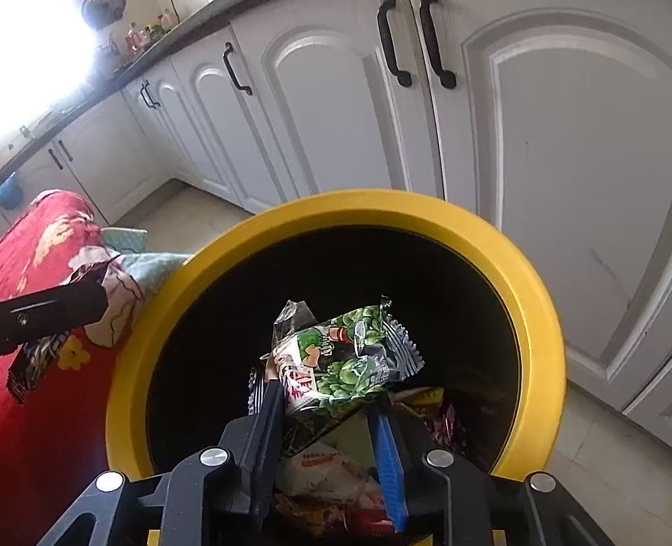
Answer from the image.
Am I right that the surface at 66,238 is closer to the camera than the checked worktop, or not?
I can't spot any checked worktop.
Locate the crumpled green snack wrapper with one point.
345,359
